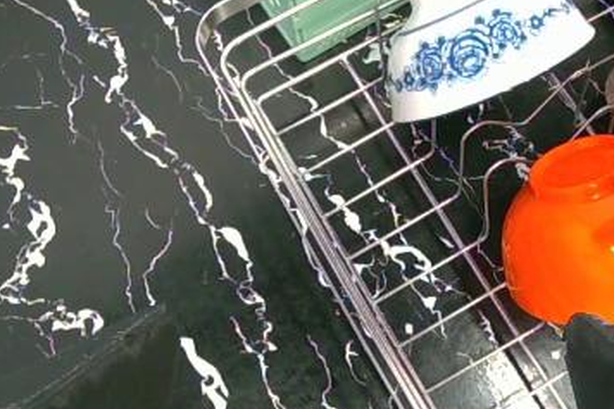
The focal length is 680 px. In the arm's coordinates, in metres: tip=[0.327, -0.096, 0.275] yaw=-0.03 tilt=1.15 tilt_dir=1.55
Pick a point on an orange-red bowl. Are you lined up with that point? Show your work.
Orange-red bowl: at (580, 254)
Spot straight below the gripper: (378, 390)
Gap right in the image: about 0.094 m
Gap up in the image: about 0.057 m
Image right, in the arm's axes = (cos(yaw), sin(yaw)) = (cos(-0.03), sin(-0.03)) = (1.000, -0.030)
Image up, in the arm's axes = (-sin(yaw), cos(yaw)) = (0.030, 1.000)
Move = gap right * image right + gap up * image up = 0.094 * (1.000, -0.030) + 0.057 * (0.030, 1.000) = (0.096, 0.054) m
New position = tip + move = (0.327, -0.096) + (0.096, 0.054) = (0.423, -0.042) m
Length of the move = sqrt(0.096^2 + 0.054^2) = 0.110 m
Lined up (within 0.02 m)? 0.110 >= 0.02, so no
